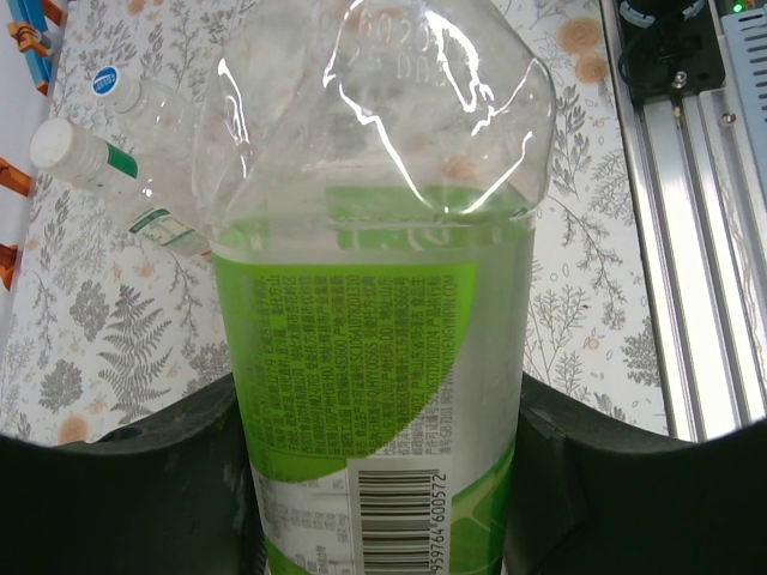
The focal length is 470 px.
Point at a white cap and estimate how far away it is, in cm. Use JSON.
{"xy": [113, 86], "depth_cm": 37.9}
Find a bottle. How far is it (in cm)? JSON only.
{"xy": [142, 188], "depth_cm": 36.9}
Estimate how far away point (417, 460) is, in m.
0.072
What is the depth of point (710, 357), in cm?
35.0
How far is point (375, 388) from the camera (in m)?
0.068
